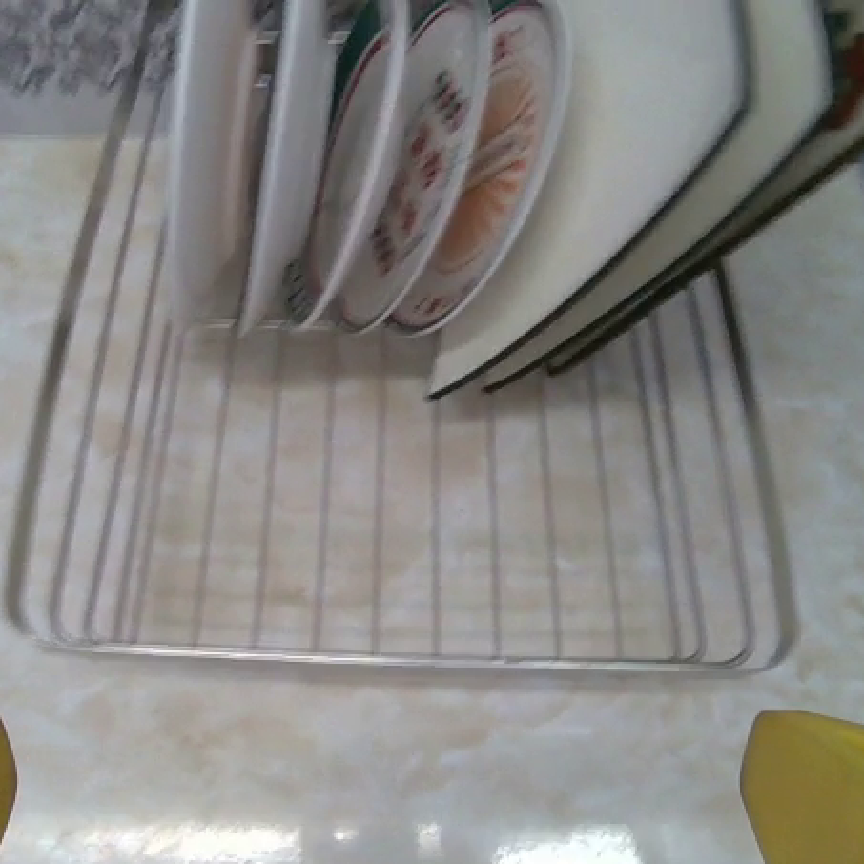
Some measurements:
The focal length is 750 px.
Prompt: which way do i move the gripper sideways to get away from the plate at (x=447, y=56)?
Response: Left.

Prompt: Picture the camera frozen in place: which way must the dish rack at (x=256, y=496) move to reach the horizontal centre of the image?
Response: Right.

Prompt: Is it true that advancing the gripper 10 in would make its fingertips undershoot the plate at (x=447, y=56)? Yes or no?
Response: Yes.

